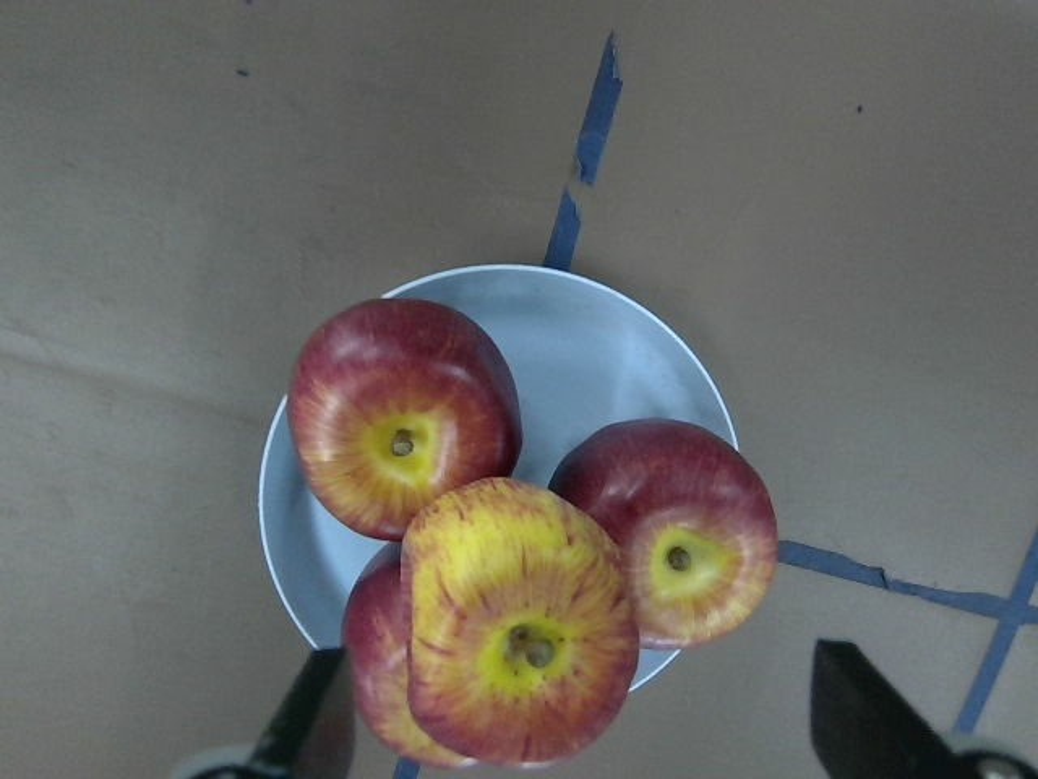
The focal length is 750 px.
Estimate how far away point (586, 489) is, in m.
0.247
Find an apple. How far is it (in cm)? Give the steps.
Pixel: (686, 510)
Endpoints: (621, 423), (739, 626)
Size in the image = √((739 - 621)² + (626 - 423)²) = 235 px
Real size ≈ 7.6 cm
Depth = focal length · real size / size in the image = 750 · 7.6 / 235 = 24.3 cm
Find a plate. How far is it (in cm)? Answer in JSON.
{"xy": [592, 357], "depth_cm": 28.9}
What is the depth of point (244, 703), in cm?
31.4
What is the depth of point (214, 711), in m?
0.314
